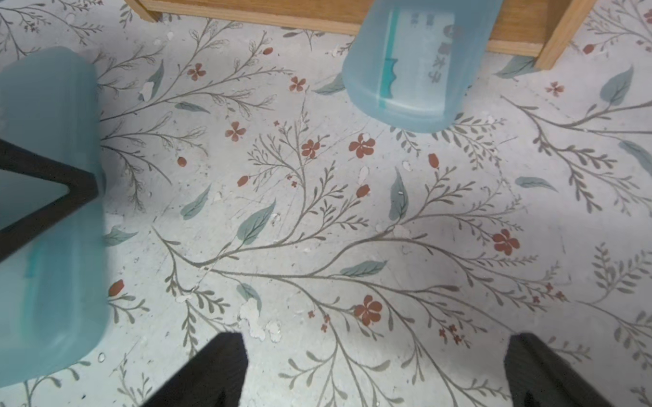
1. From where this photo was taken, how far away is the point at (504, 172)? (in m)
It's roughly 0.191 meters from the lens.
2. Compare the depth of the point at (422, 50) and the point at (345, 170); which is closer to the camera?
Closer: the point at (422, 50)
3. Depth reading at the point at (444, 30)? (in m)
Estimated at 0.179 meters.
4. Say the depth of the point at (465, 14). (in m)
Approximately 0.178 meters.
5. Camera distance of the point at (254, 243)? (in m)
It's about 0.222 meters away.
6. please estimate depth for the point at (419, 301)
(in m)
The depth is 0.188 meters.
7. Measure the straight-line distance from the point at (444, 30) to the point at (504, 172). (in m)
Estimated: 0.091 meters.
